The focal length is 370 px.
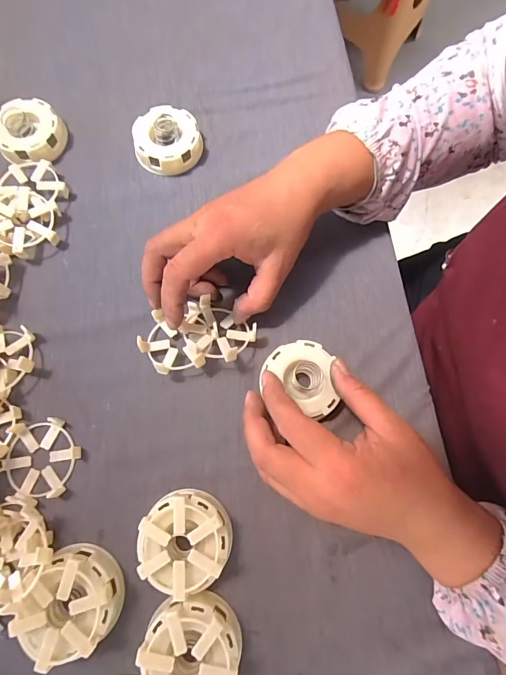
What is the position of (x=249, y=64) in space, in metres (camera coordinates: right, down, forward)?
(-0.004, -0.295, 0.397)

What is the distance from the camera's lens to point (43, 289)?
33.2cm

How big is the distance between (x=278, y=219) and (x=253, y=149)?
15.2 cm

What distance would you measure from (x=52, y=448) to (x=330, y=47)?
0.489 meters

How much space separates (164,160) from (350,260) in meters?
0.201

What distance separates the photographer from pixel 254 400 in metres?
0.278

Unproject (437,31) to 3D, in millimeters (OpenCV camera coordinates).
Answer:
(628, -1045, 1261)

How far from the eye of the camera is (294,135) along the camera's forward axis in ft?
1.236

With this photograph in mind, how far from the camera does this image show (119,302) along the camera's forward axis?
1.074 feet

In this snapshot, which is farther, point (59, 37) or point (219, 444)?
point (59, 37)

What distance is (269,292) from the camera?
0.293 m

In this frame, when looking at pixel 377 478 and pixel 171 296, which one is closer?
pixel 377 478

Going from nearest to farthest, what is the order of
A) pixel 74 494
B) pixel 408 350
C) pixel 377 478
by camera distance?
1. pixel 377 478
2. pixel 74 494
3. pixel 408 350

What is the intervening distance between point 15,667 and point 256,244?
34.1 cm

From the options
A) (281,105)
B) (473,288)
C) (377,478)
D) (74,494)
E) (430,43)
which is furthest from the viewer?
(430,43)

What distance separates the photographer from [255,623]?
0.267 meters

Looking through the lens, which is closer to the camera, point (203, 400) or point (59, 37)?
point (203, 400)

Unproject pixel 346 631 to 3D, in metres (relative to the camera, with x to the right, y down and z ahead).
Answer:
(0.067, 0.210, 0.264)

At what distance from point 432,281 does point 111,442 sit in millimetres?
375

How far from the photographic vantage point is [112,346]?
317 mm

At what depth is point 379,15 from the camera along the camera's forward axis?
1.056 m

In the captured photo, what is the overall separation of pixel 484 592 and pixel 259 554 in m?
0.146

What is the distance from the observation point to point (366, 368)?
315 mm
